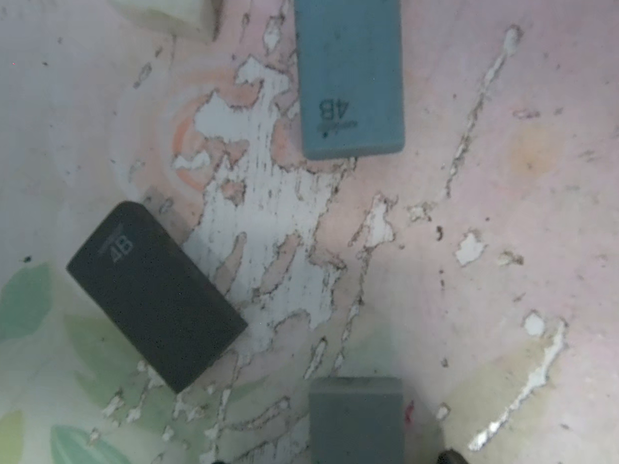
Query: Roughly how long would you say the black eraser at pixel x=129, y=266 is? Answer in a sentence.
Result: I make the black eraser at pixel x=129, y=266 about 4.3 centimetres.
Query: Need depth of the black eraser at pixel x=129, y=266 from the camera. Answer in a sentence.
Result: It's roughly 8.5 centimetres from the lens.
Query: need width of the black eraser at pixel x=129, y=266
Tell me briefly.
Result: Best guess: 2.5 centimetres.
